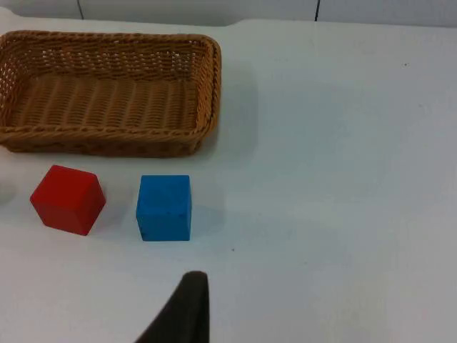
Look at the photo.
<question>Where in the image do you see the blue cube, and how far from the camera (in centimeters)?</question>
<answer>(163, 207), 41.7 cm</answer>
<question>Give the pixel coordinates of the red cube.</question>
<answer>(68, 200)</answer>
